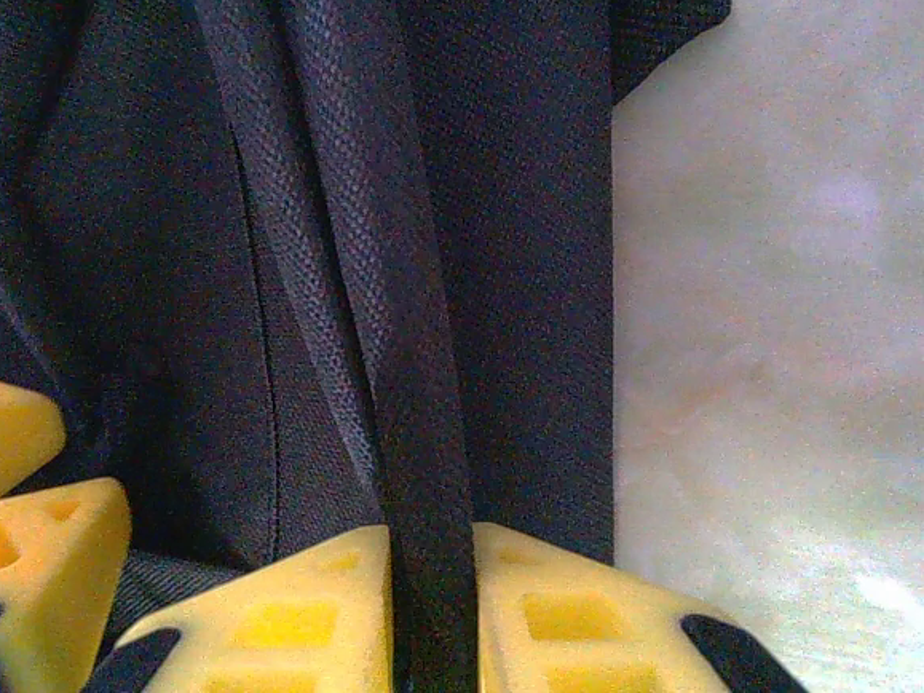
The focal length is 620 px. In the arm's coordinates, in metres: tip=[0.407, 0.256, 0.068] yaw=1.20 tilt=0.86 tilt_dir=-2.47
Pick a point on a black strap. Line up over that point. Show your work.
Black strap: pixel (399, 326)
Spot straight below the gripper: (581, 484)
Gap right in the image ~ 0.009 m, ignoring height (the point only appears left of the landing spot because of the viewpoint)
Gap up in the image ~ 0.036 m
Image right, in the arm's axes = (cos(yaw), sin(yaw)) = (cos(1.20), sin(1.20)) = (0.362, 0.932)
Image up, in the arm's axes = (-sin(yaw), cos(yaw)) = (-0.932, 0.362)
Move = gap right * image right + gap up * image up = 0.009 * (0.362, 0.932) + 0.036 * (-0.932, 0.362) = (-0.030, 0.021) m
New position = tip + move = (0.407, 0.256) + (-0.030, 0.021) = (0.377, 0.277) m
Length of the move = sqrt((-0.030)**2 + 0.021**2) = 0.037 m
Lined up before moving (within 0.02 m)? 0.037 >= 0.02, so no
